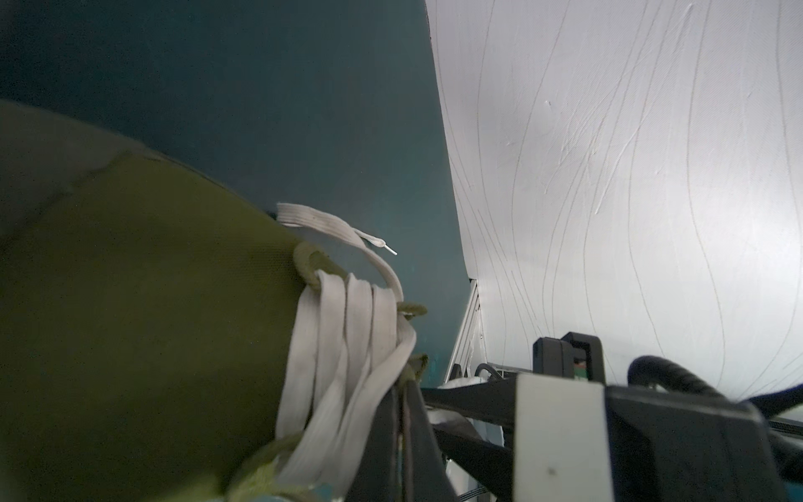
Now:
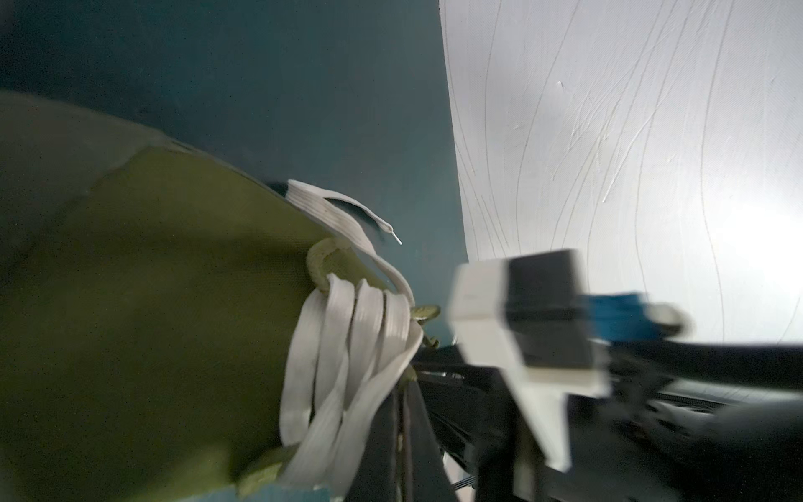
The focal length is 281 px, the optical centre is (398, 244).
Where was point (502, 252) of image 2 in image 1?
[500, 264]
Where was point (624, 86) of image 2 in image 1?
[609, 104]
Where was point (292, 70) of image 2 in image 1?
[290, 108]
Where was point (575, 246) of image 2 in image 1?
[571, 257]
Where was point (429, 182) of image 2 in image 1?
[424, 199]
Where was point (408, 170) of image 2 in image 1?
[402, 189]
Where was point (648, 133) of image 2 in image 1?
[634, 147]
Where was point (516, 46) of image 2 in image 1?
[504, 69]
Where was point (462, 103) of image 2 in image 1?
[455, 122]
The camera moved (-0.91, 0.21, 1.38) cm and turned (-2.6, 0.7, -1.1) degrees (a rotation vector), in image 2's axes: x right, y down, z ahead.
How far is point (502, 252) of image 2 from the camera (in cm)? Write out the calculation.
Same point in image 1: (500, 264)
Lens distortion: small
Corrected for the turn = (500, 264) rotated by (2.6, -0.7, 1.1) degrees = (496, 253)
Disparity in x = 496 - 502 = -6 px, too small to triangulate
Estimated depth ≈ 59.1 cm
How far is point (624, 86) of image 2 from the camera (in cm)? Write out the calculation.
Same point in image 1: (609, 104)
Lens distortion: small, but non-square pixels can throw off triangulation
Estimated depth ≈ 38.9 cm
